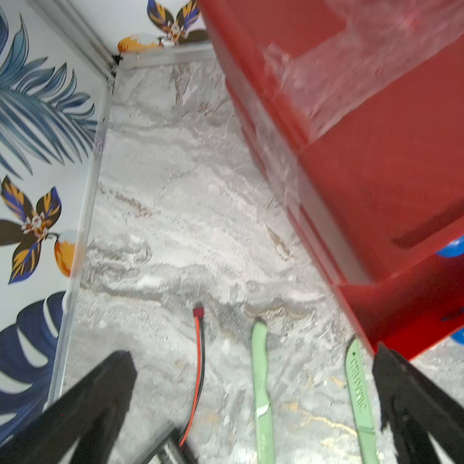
The side-to-side move that centers the gripper on the mint-green knife @ (264, 426) is 0.011 m right.
Going by the hand-eye camera, the hand must shift toward the mint-green knife @ (264, 426) down.
